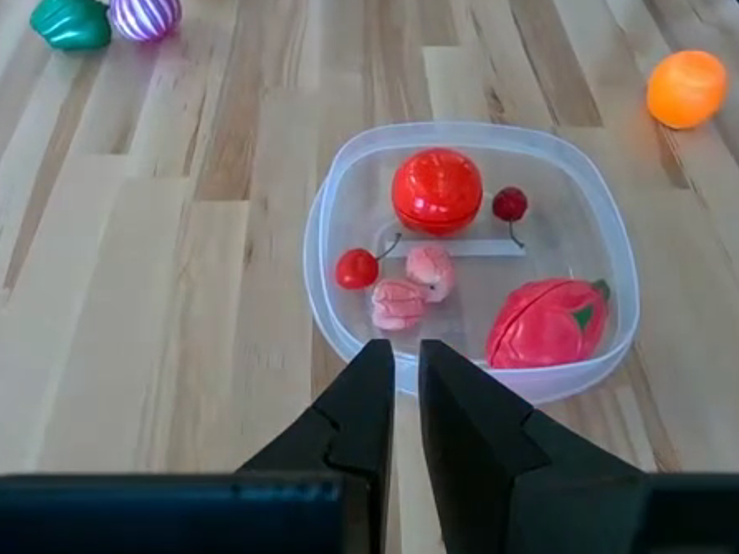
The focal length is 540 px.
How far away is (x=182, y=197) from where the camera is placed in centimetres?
36.3

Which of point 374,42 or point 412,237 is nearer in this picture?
point 412,237

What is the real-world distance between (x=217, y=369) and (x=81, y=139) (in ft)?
0.73

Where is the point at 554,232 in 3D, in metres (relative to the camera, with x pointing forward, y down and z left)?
(0.357, -0.030, -0.123)

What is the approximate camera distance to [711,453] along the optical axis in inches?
11.16

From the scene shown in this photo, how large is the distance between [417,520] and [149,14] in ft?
1.43

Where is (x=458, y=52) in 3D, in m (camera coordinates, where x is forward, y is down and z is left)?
(0.466, -0.197, -0.078)

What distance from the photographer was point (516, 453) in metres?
0.06

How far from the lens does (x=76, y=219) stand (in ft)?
1.16

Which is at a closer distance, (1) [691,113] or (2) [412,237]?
(2) [412,237]

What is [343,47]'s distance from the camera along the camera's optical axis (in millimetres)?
463

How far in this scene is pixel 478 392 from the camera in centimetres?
8.1

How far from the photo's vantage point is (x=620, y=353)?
280mm

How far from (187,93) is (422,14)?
0.761ft

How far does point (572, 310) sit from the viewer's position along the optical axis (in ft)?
0.88

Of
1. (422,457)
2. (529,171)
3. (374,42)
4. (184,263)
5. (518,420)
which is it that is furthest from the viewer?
(374,42)

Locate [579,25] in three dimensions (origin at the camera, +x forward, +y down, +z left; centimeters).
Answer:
(49.7, -23.5, -19.6)

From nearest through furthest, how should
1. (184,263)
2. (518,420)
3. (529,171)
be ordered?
(518,420)
(184,263)
(529,171)

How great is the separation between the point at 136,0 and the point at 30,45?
0.11 m

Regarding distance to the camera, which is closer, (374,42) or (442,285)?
(442,285)

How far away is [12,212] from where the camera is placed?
354 millimetres

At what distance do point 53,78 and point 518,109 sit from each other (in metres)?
0.38

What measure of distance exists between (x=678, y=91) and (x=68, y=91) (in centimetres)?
47.4
